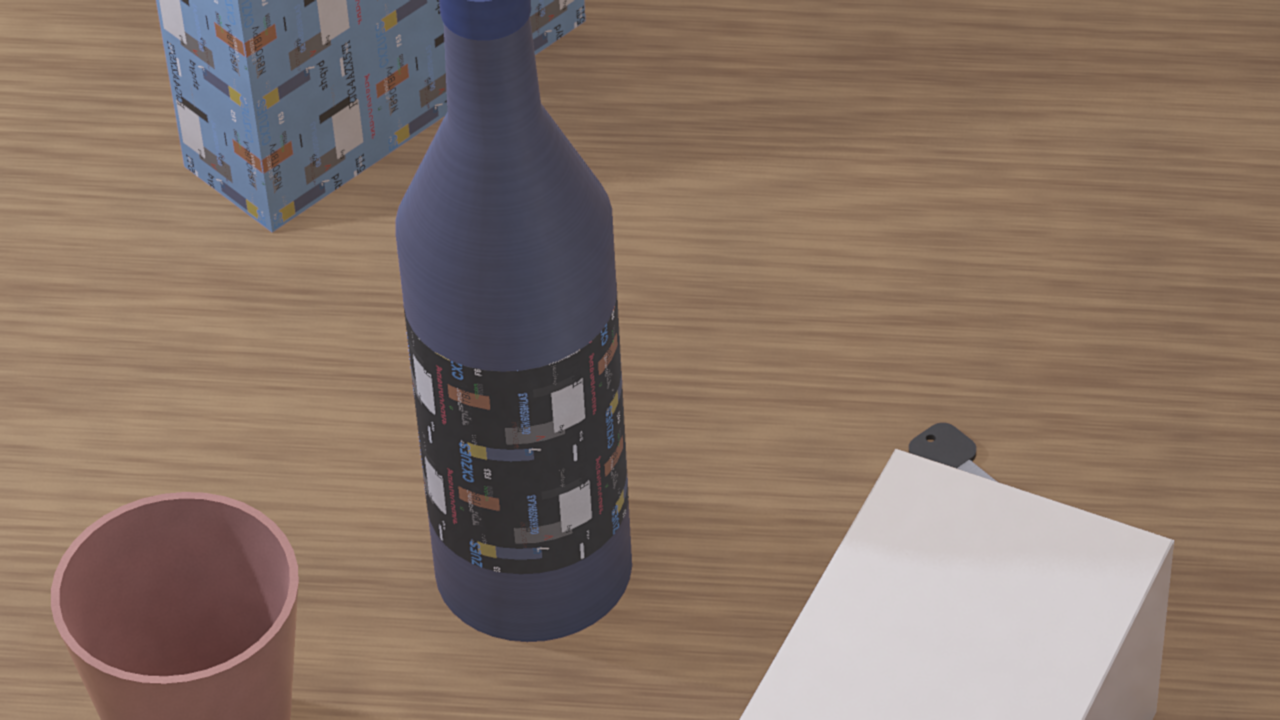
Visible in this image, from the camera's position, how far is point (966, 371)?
152.5 centimetres

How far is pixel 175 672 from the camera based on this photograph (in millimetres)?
1416

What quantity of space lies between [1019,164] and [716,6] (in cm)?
16.4

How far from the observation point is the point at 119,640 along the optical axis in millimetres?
1389

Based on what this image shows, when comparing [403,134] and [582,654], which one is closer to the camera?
[582,654]

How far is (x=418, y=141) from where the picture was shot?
1627mm

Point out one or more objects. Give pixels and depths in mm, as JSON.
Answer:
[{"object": "bottle", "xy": [514, 347], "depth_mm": 1319}]

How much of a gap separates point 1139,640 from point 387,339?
36.8cm

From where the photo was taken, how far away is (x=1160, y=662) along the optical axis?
4.530ft

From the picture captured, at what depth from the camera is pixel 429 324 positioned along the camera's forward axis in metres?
1.33

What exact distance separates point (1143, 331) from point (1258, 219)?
0.268ft

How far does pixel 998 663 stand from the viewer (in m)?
1.30

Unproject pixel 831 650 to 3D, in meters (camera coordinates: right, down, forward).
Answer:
(0.065, 0.099, 1.304)

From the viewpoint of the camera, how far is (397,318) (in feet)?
5.10

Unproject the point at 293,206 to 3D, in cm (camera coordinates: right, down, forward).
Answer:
(-14.5, -6.4, 159.2)

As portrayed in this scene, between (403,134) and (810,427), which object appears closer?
(810,427)

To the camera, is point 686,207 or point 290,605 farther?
point 686,207

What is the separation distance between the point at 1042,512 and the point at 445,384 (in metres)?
0.21
